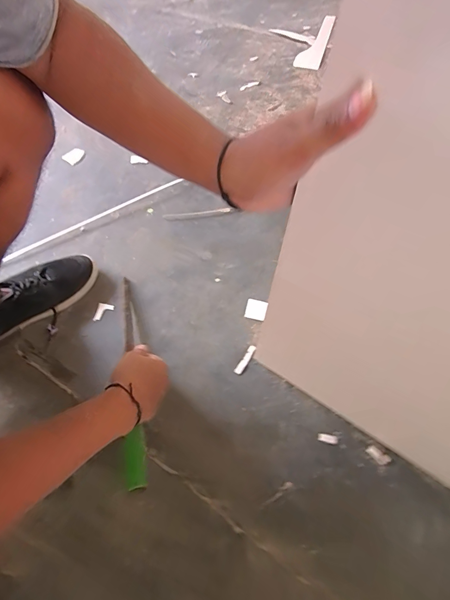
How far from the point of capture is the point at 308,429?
51.7 centimetres

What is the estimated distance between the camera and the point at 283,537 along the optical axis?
0.45 m

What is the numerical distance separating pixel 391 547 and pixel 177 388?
344mm

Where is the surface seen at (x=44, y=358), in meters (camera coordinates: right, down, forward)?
(-0.306, 0.094, 0.554)

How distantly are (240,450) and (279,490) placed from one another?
0.228 ft

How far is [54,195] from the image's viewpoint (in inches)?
29.80

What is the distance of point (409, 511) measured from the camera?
47.2 centimetres

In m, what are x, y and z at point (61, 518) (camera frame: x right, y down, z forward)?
(-0.212, 0.278, 0.440)

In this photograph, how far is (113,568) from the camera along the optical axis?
415 mm

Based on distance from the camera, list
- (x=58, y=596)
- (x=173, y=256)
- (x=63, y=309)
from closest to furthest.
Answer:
(x=58, y=596) < (x=63, y=309) < (x=173, y=256)

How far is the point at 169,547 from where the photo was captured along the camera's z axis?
1.412ft

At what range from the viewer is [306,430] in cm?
51.6

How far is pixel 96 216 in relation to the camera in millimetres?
724

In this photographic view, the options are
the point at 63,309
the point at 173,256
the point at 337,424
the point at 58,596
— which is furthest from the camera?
the point at 173,256

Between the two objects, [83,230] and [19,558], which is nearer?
[19,558]

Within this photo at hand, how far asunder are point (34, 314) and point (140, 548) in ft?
1.26

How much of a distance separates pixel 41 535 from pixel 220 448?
24.7cm

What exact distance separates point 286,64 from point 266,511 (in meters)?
1.33

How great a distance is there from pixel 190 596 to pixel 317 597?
148 mm

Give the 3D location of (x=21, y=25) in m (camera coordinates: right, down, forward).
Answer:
(-0.155, -0.209, 0.229)

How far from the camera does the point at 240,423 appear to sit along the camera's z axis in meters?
0.52
